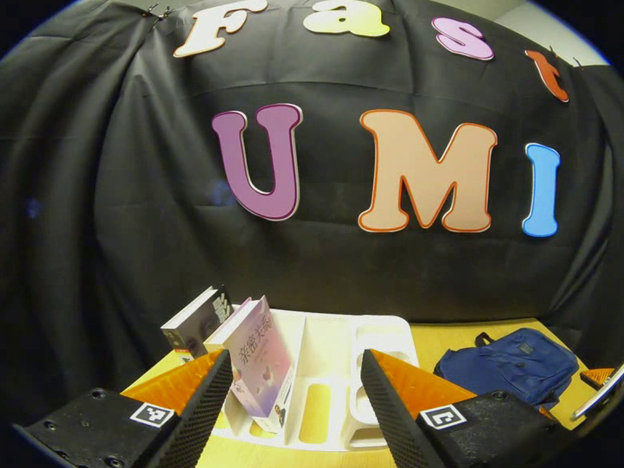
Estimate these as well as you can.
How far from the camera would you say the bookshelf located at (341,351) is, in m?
0.442 m.
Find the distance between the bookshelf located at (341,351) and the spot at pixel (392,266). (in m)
0.280 m.
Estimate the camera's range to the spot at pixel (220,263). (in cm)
69.0 cm.
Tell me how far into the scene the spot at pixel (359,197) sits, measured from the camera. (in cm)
56.1 cm.
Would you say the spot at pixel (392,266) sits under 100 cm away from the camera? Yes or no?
Yes.
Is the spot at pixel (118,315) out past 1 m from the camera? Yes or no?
No.
